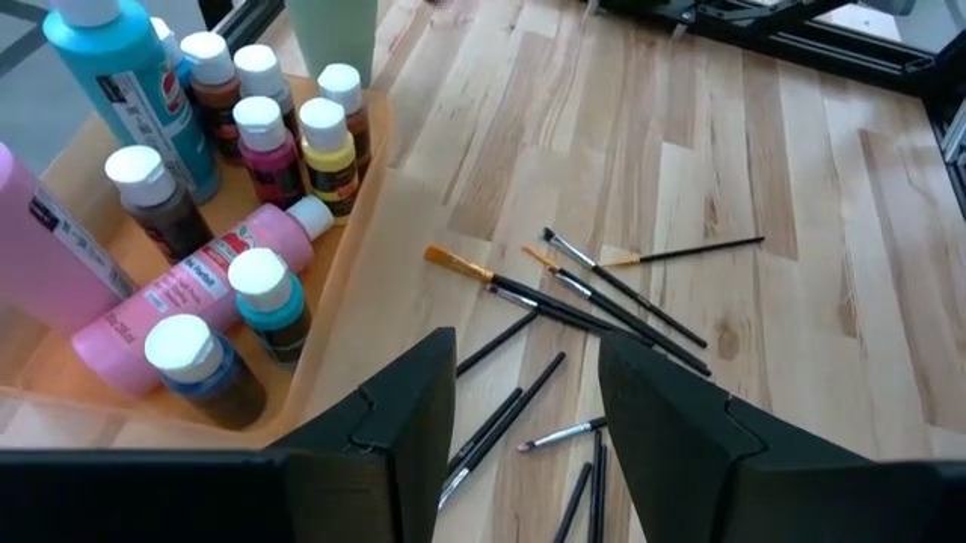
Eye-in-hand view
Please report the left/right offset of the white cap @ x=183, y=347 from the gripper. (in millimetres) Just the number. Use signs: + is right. -145
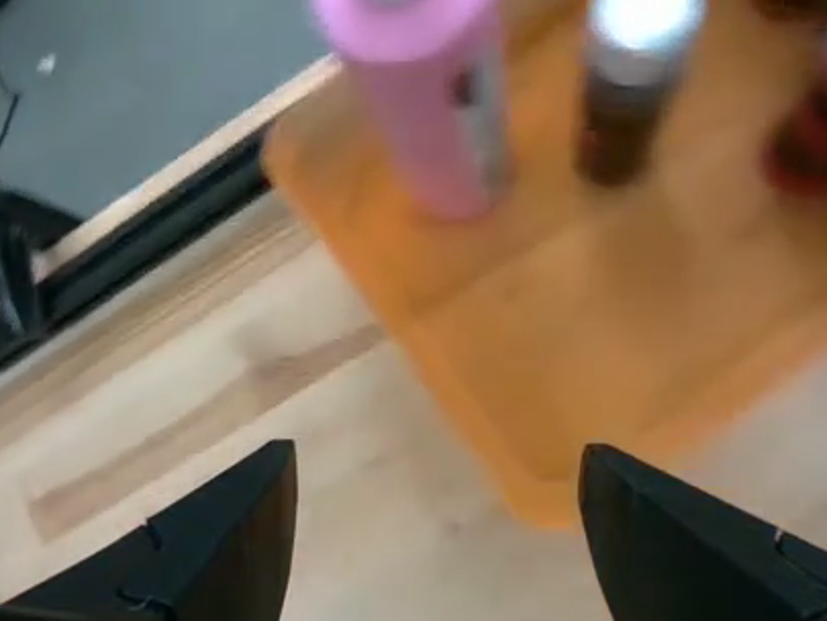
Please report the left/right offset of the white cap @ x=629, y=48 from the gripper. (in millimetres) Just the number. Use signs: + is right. +63
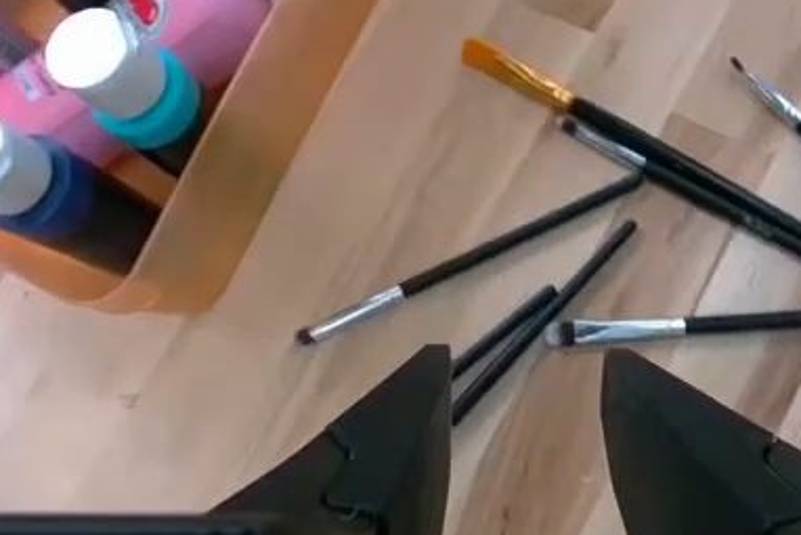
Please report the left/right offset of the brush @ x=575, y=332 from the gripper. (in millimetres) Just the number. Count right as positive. +30
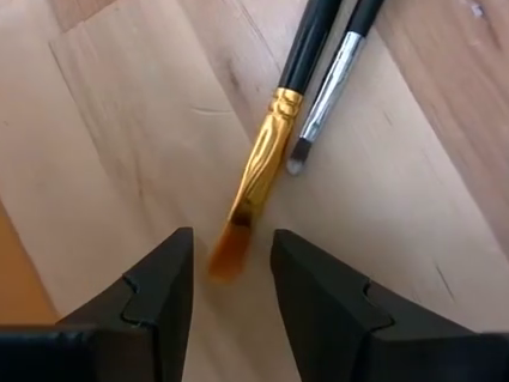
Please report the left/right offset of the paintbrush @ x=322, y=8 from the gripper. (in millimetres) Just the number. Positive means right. +21
